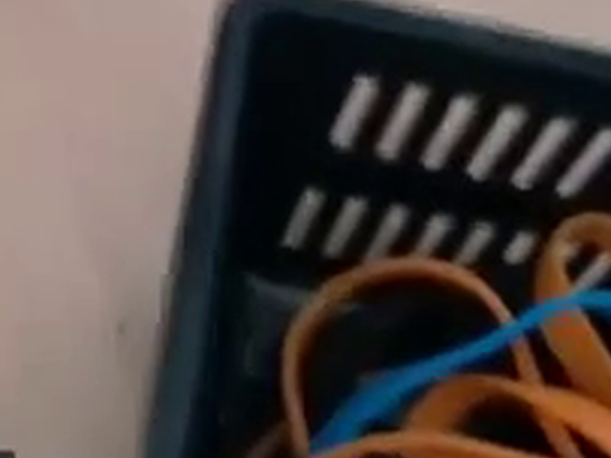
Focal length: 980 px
Operator: The spot at (528, 188) is how far from the camera? Give it in centimetres. Reply in plain English.
Robot: 15.3 cm or so.
Operator: What's the z-distance of the spot at (275, 179) from the camera? Give it in centimetres. Reply in plain English.
Robot: The spot at (275, 179) sits about 15.1 cm away.
Operator: Which of the spot at (46, 332) and the spot at (127, 76) is the camera farther from? Reply in plain English.
Robot: The spot at (127, 76) is deeper.
Operator: Judge whether the spot at (257, 341) lies more than 7 cm away from the camera.
Robot: Yes.
Operator: What's the distance to the spot at (61, 79) from the camera position? Give it in centimetres. Reply in plain English.
Robot: Somewhere near 18.3 cm.
Operator: Tell me the distance from the viewpoint to the spot at (76, 263). Give it in centimetres. Reply in plain English.
Robot: Somewhere near 16.6 cm.
Operator: Please give distance of the spot at (46, 332) from the spot at (257, 341). Give it in centimetres. Reply in plain English.
Robot: About 3.5 cm.
